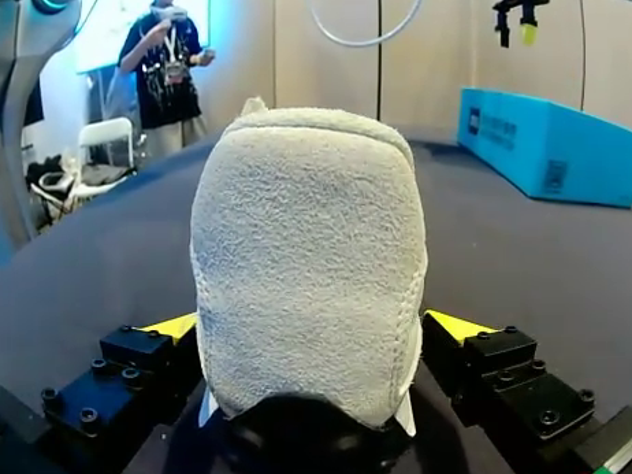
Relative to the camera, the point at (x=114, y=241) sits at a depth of 239mm.
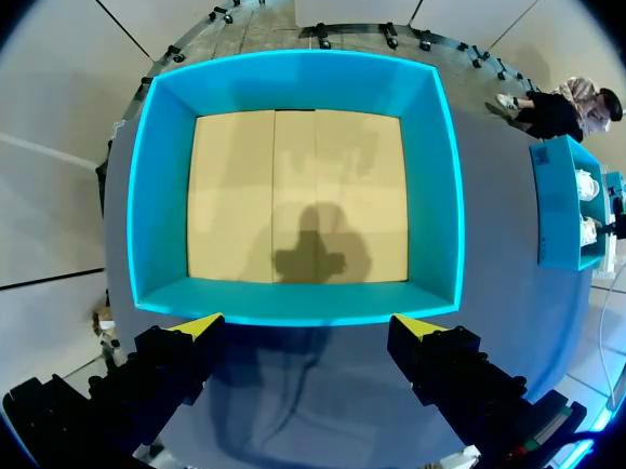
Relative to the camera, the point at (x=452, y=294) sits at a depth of 214mm.
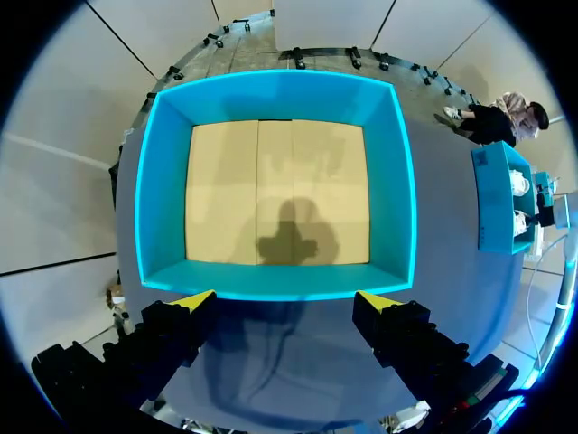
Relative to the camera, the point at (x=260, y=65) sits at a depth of 1145mm.
